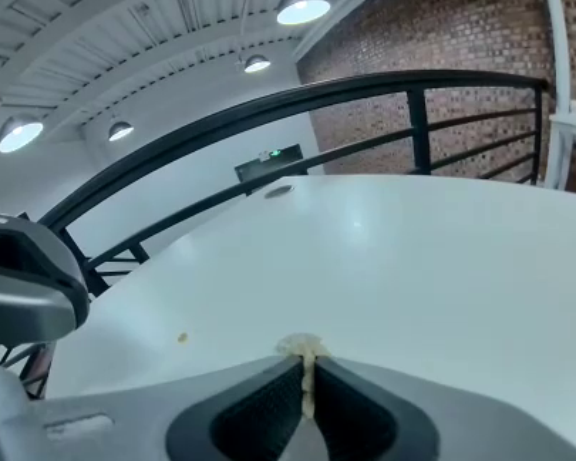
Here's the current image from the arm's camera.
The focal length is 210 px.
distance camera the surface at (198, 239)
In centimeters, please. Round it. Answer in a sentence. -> In this image, the depth of the surface at (198, 239) is roughly 37 cm.
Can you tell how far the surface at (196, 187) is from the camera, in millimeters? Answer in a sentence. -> Looking through the camera, the surface at (196, 187) is about 5317 mm away.
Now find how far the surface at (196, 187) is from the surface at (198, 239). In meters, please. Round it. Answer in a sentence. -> Taking depth into account, the surface at (198, 239) and the surface at (196, 187) are 5.50 m apart.
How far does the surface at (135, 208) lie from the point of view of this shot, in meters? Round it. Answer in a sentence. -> The surface at (135, 208) appears at a camera distance of 4.86 m.
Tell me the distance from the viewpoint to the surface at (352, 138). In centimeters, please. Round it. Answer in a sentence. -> Relative to the camera, the surface at (352, 138) sits at a depth of 412 cm.
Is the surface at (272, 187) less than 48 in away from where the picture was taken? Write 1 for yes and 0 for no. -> 1
